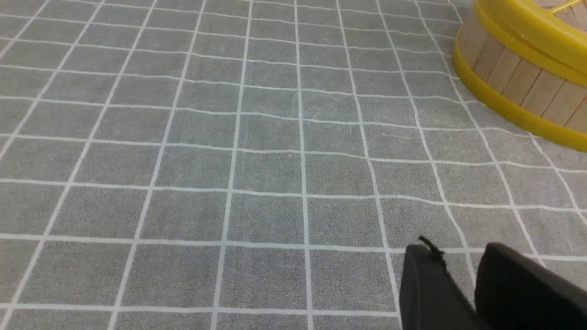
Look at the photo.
Q: Could you check which is nearer to the camera, the surface at 551,150 or the surface at 319,19?
A: the surface at 551,150
Q: How far apart, point to point, are the surface at 263,297 and the surface at 551,150?
A: 254 mm
Q: How much further from the lens than the surface at 458,234 is the surface at 447,135?
A: 67 mm
